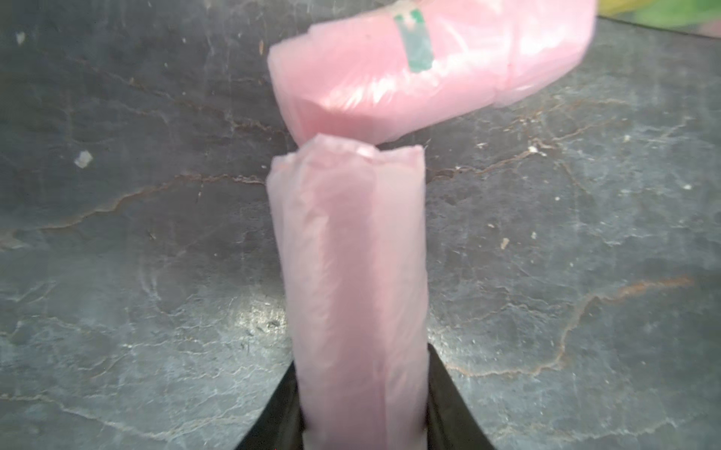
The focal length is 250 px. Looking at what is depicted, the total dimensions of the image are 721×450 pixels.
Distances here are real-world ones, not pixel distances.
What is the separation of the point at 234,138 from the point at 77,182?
0.243 feet

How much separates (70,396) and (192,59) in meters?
0.16

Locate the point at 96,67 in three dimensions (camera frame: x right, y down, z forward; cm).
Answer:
(-12.7, -6.7, 11.9)

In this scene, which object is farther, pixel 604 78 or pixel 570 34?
pixel 604 78

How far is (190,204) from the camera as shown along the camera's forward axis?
0.408 ft

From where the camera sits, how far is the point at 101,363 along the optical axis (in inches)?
4.75

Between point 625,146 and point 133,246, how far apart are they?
27.8 cm

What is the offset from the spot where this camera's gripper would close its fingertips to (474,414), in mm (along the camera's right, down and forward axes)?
(63, 55, 48)

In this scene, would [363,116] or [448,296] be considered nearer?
[363,116]

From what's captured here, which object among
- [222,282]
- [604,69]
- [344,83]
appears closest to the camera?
[344,83]

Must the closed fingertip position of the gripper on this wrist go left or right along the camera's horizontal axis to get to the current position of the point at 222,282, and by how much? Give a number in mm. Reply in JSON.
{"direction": "left", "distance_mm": 71}

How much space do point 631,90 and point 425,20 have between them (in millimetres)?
156

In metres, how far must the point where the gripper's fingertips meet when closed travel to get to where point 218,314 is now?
0.08

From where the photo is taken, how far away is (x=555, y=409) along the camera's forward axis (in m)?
0.15

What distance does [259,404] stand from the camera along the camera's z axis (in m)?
0.13

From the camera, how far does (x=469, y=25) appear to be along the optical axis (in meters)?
0.09

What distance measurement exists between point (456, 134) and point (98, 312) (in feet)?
0.65

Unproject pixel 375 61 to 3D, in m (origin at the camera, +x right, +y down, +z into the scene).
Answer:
(0.004, -0.050, 0.086)

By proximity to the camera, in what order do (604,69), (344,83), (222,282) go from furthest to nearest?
(604,69), (222,282), (344,83)

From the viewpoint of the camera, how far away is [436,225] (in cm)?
13.9

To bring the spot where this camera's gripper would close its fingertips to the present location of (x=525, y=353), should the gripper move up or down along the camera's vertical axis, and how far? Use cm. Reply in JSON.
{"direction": "down", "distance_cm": 2.4}

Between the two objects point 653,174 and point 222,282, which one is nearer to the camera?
point 222,282

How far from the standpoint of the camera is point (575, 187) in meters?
0.15

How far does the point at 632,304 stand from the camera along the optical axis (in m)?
0.15

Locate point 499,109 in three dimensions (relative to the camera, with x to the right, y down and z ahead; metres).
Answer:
(0.077, -0.058, 0.143)

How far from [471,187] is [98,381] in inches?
8.24

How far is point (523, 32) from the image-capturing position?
94mm
